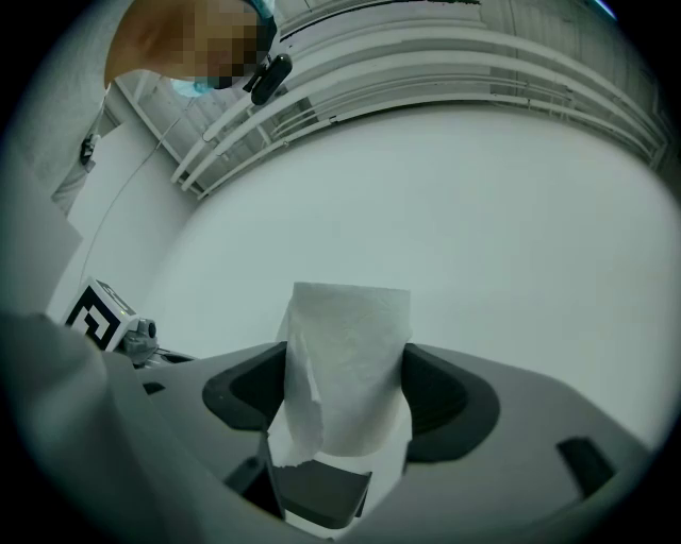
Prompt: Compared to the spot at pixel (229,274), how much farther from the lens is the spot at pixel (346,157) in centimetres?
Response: roughly 14.1cm

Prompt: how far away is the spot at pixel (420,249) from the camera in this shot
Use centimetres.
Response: roughly 25.6cm

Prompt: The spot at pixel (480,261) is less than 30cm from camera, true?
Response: yep

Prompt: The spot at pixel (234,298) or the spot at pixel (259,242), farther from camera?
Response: the spot at pixel (259,242)

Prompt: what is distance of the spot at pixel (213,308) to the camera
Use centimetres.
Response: roughly 37.2cm

